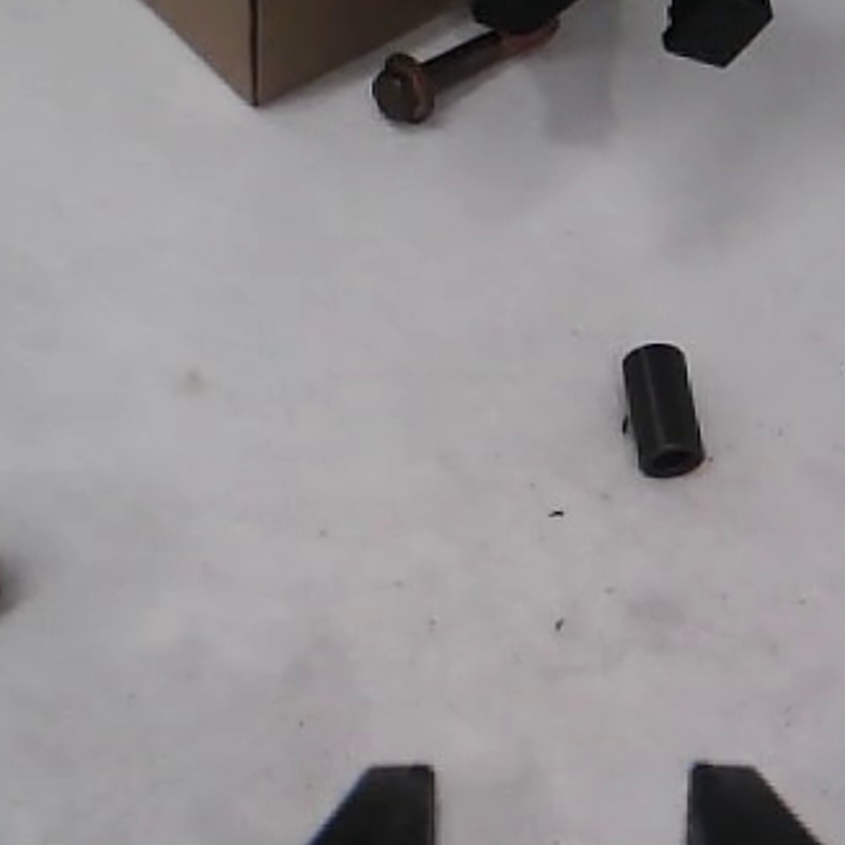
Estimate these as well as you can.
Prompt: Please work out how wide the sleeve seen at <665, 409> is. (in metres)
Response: 0.019 metres

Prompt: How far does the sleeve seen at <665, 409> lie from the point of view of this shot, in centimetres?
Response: 33.9 centimetres

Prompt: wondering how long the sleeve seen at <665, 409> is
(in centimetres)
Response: 3.7 centimetres

